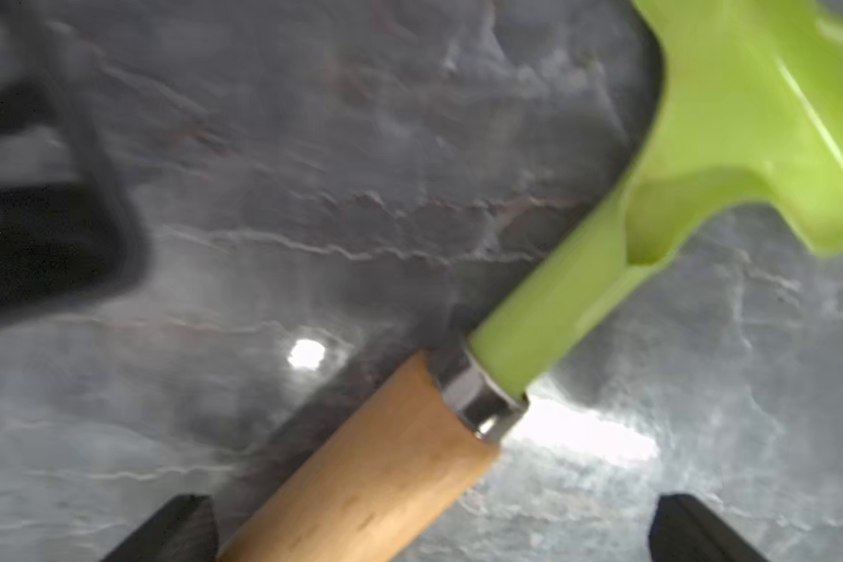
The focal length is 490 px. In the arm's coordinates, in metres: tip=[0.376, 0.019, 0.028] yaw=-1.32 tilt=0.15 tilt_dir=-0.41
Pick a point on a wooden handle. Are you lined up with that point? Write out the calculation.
Wooden handle: pixel (347, 523)
Going straight down, the gripper lands at: (424, 521)
Error right in the picture ~ -0.014 m
Error up in the picture ~ 0.010 m
Picture right, in the arm's axes = (cos(yaw), sin(yaw)) = (cos(-1.32), sin(-1.32)) = (0.248, -0.969)
Picture up, in the arm's axes = (-sin(yaw), cos(yaw)) = (0.969, 0.248)
Move = error right * picture right + error up * picture up = -0.014 * (0.248, -0.969) + 0.010 * (0.969, 0.248) = (0.006, 0.016) m
New position = tip + move = (0.376, 0.019) + (0.006, 0.016) = (0.382, 0.035) m
Distance to move = sqrt(0.006**2 + 0.016**2) = 0.017 m
Lined up (within 0.02 m)? 0.017 < 0.02, so yes
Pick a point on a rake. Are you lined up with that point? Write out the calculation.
Rake: pixel (551, 312)
Going straight down, the gripper lands at: (424, 521)
Error right in the picture ~ 0.021 m
Error up in the picture ~ 0.042 m
Picture right, in the arm's axes = (cos(yaw), sin(yaw)) = (cos(-1.32), sin(-1.32)) = (0.248, -0.969)
Picture up, in the arm's axes = (-sin(yaw), cos(yaw)) = (0.969, 0.248)
Move = error right * picture right + error up * picture up = 0.021 * (0.248, -0.969) + 0.042 * (0.969, 0.248) = (0.046, -0.010) m
New position = tip + move = (0.376, 0.019) + (0.046, -0.010) = (0.422, 0.009) m
Distance to move = sqrt(0.046**2 + (-0.010)**2) = 0.047 m
Lined up (within 0.02 m)? 0.047 >= 0.02, so no
